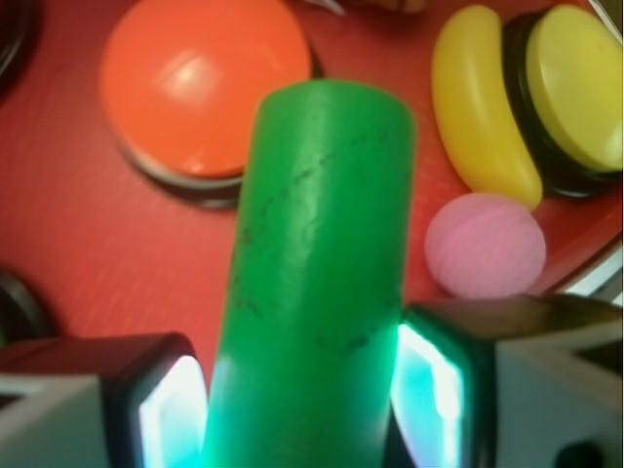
Comparing pixel (210,164) with pixel (587,243), the object at greater depth is pixel (587,243).
